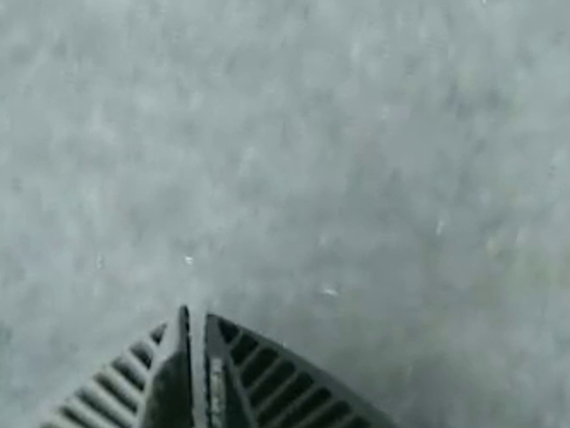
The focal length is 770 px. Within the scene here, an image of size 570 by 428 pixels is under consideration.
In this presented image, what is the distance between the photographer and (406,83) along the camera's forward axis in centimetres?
21.0

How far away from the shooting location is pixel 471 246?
0.626ft

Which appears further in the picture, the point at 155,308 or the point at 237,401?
the point at 155,308

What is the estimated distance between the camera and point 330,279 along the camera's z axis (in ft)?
0.589

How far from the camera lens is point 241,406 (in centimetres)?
10.8

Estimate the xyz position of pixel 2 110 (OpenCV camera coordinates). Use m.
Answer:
(-0.068, -0.025, 0.183)

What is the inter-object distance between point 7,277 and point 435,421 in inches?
3.83

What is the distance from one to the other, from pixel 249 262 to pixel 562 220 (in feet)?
0.267

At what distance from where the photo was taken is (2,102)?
0.603ft

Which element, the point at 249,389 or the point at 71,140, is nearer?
the point at 249,389

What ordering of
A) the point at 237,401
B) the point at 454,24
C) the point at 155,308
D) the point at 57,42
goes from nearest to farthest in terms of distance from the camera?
1. the point at 237,401
2. the point at 155,308
3. the point at 57,42
4. the point at 454,24

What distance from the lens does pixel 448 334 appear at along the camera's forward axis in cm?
17.9

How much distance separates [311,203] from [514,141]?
6.0cm

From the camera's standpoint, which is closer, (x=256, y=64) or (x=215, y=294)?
(x=215, y=294)

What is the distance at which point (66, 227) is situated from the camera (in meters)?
0.173

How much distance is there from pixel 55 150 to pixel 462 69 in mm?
112

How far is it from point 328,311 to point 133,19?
0.092m

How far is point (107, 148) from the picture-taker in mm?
184

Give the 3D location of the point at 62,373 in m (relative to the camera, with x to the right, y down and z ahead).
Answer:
(-0.046, 0.033, 0.159)

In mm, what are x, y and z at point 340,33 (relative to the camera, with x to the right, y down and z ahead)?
(15, -50, 214)

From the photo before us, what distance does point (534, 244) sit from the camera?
0.639 feet

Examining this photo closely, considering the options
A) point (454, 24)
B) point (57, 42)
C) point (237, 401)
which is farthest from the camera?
point (454, 24)
